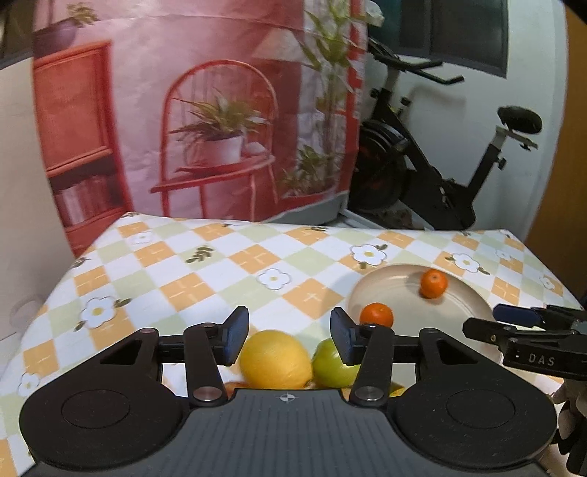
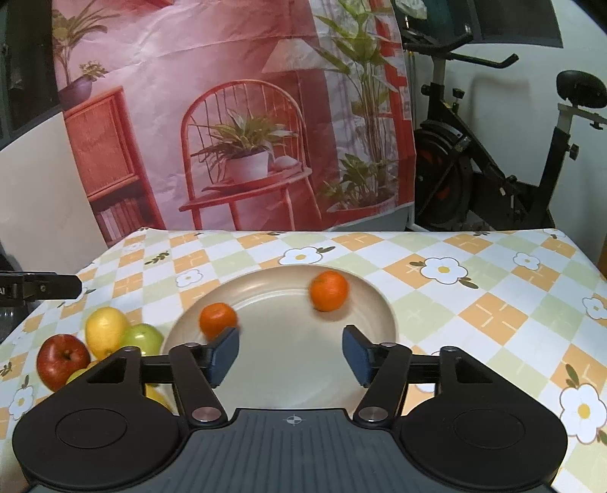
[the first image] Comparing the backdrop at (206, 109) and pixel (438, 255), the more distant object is the backdrop at (206, 109).
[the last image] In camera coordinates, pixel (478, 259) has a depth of 28.9 centimeters.
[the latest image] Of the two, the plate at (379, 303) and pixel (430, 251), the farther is pixel (430, 251).
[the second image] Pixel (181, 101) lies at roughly 69.2 centimeters from the camera.
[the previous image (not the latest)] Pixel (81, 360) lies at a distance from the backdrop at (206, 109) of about 70.8 centimeters.
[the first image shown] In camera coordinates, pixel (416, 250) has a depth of 43.1 centimeters.
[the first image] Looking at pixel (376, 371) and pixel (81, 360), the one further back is pixel (81, 360).
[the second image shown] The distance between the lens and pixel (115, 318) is 23.9 centimeters.
